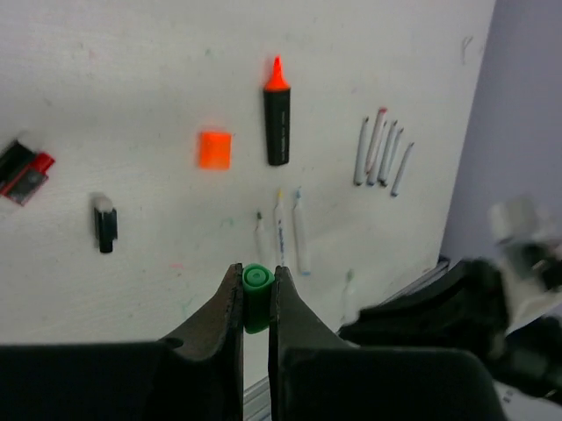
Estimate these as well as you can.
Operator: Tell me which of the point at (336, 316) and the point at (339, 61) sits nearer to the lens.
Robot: the point at (339, 61)
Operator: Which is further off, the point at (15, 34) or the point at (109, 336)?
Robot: the point at (109, 336)
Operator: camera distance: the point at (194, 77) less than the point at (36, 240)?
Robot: no
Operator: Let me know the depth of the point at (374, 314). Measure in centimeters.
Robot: 28.7 cm
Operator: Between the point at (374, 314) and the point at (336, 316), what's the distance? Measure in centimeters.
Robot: 24.7 cm
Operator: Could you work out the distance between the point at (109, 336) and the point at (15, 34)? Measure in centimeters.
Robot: 21.8 cm
